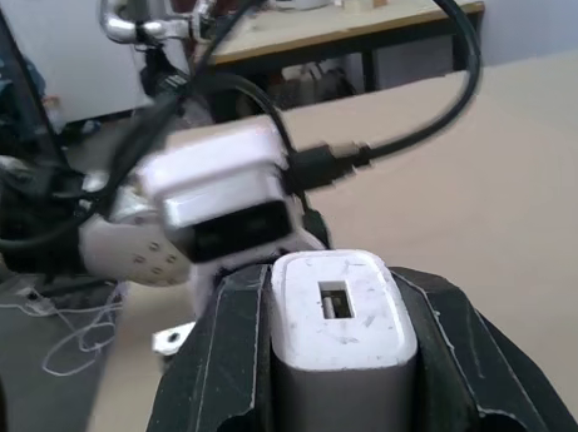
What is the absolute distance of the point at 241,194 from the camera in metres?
0.163

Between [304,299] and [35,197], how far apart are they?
0.767ft

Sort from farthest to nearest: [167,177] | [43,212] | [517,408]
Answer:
1. [43,212]
2. [167,177]
3. [517,408]

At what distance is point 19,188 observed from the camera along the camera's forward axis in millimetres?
265

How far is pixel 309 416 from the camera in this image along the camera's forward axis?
71mm

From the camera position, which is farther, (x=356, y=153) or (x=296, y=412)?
(x=356, y=153)

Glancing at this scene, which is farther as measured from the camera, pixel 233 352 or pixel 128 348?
pixel 128 348

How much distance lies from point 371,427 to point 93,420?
22.9 cm

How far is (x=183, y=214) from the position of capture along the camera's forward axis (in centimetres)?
16.3

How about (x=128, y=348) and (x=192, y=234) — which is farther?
(x=128, y=348)

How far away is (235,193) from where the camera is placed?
16.3 cm

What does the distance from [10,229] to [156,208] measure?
0.453 feet

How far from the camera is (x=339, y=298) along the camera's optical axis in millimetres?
80

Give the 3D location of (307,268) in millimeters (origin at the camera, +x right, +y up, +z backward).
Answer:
(3, -9, -86)

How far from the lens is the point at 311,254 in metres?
0.090

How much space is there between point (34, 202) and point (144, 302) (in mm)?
108

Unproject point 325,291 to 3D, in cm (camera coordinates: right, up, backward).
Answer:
(0.6, -1.2, -8.1)

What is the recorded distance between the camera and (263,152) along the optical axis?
0.545ft

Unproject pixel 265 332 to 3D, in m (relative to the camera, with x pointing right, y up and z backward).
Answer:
(-0.003, -0.016, -0.068)

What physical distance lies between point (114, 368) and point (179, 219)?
0.556 feet

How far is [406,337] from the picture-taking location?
0.237ft

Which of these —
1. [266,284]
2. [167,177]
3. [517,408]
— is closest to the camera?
[517,408]

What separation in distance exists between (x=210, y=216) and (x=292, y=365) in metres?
0.101
